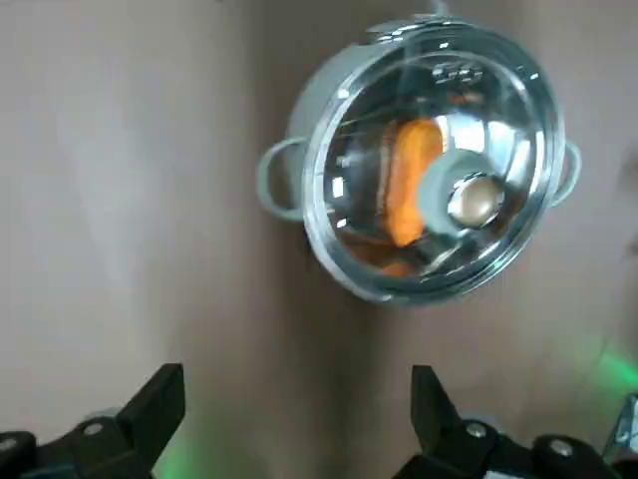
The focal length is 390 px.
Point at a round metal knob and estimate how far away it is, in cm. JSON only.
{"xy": [475, 204], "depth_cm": 29.4}
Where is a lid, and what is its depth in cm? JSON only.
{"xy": [393, 164], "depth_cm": 40.1}
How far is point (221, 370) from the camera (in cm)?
53.8
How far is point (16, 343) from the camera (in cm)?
46.5
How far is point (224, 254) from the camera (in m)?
0.473
